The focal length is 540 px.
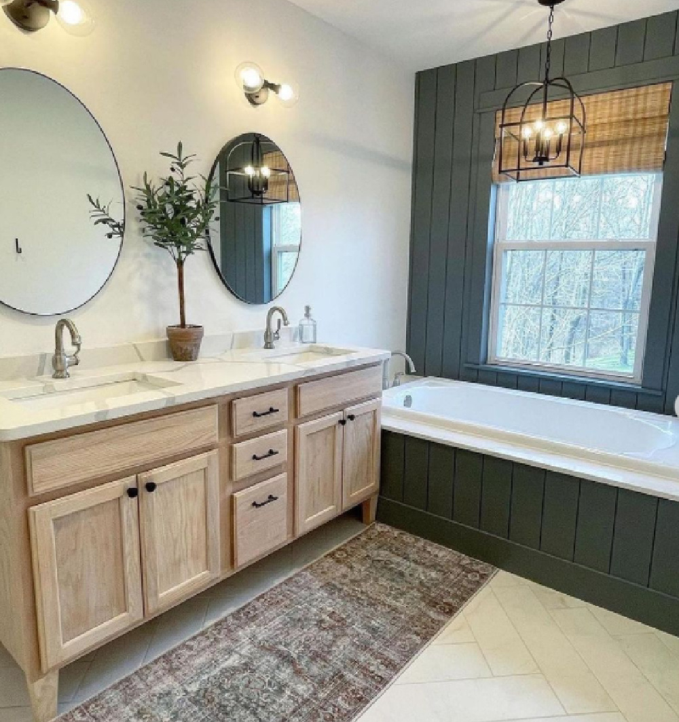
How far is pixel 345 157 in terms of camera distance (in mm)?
3035

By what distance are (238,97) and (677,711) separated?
277 centimetres

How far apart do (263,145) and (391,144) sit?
3.56ft

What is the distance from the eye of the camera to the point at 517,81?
312cm

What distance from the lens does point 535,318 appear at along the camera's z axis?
3.34m

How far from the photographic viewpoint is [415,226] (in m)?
3.64

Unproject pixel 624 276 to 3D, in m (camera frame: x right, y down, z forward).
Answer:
(1.57, -0.47, 3.00)

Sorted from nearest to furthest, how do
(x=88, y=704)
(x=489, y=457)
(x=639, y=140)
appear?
(x=88, y=704)
(x=489, y=457)
(x=639, y=140)

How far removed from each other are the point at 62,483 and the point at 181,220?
3.56 ft

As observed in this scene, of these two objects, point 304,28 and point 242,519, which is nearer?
point 242,519

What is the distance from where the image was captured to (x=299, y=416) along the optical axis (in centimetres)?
217

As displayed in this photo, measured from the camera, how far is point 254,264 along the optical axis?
2607 mm

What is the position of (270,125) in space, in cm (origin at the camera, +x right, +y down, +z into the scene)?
(-33, -113, 260)

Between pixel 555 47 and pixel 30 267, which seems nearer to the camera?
pixel 30 267

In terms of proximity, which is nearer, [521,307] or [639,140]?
[639,140]

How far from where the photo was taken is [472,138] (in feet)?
10.9

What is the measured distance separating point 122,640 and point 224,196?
1.80m

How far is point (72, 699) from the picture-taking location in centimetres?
160

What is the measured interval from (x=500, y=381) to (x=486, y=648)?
72.6 inches

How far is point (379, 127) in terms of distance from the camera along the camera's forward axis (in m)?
3.25

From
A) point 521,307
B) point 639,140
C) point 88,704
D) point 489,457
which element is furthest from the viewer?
point 521,307

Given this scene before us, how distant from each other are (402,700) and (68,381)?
147 centimetres

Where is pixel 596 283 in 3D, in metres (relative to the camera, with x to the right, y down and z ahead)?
(1.46, -0.44, 3.10)
